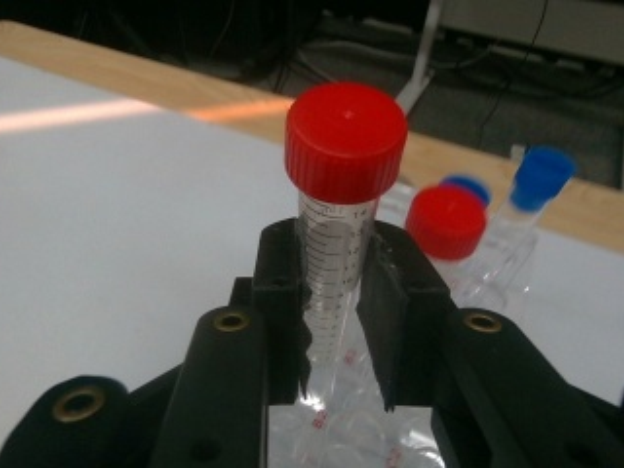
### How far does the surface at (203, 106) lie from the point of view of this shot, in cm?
41.3 centimeters

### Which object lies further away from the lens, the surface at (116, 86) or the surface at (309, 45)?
the surface at (309, 45)

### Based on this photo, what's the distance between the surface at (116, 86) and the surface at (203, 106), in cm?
10.3 centimeters

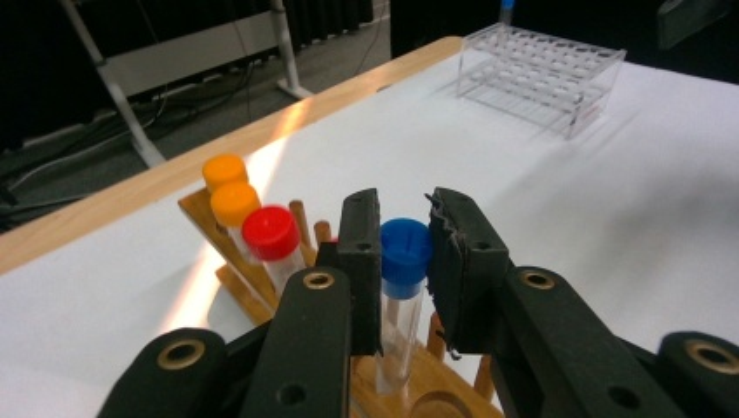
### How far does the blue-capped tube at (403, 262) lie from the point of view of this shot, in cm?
9.2 centimeters

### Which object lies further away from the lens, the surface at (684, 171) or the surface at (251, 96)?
the surface at (251, 96)

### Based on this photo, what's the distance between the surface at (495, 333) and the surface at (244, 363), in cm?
5.0 centimeters

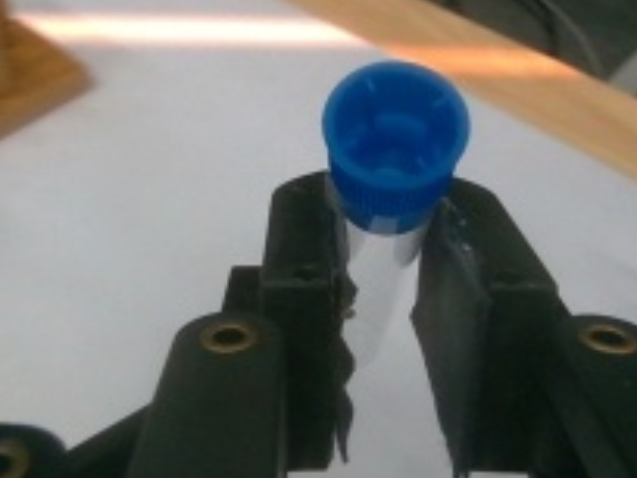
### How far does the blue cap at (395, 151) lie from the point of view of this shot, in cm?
7.0 centimeters

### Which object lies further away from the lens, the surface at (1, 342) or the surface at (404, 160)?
the surface at (1, 342)

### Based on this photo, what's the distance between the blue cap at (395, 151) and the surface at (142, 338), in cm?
22.7 centimeters

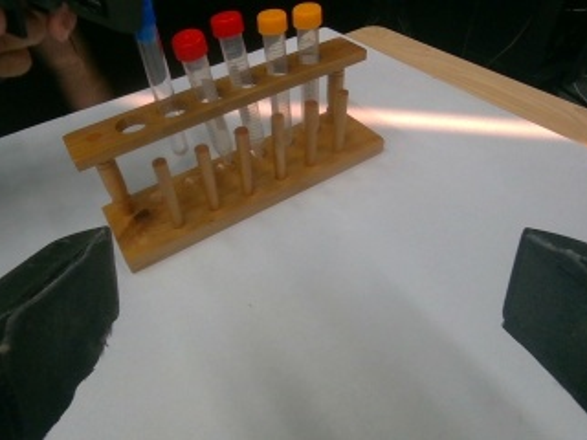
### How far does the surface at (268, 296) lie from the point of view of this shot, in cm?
26.8 centimeters

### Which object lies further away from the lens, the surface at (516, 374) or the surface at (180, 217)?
the surface at (180, 217)

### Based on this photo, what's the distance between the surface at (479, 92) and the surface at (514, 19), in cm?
109.5 centimeters

